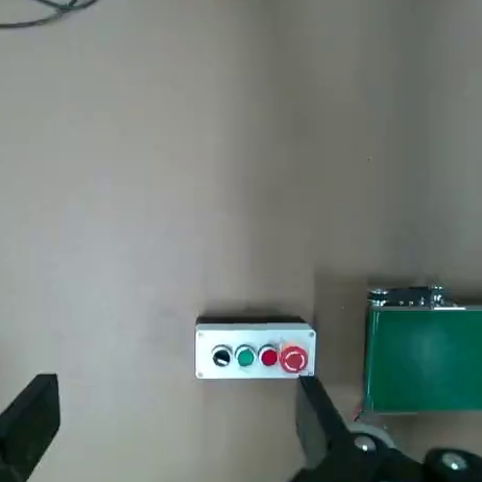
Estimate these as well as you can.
(1) A stop to keep the red button seen at <294, 359> from being dragged toward the gripper should go on which side of the red button seen at <294, 359>, right or left, in the camera's view?
Solution: Left
(2) Do you disagree or agree: the gripper isn't to the right of the green button seen at <245, 354> in the wrist camera image.
Solution: Agree
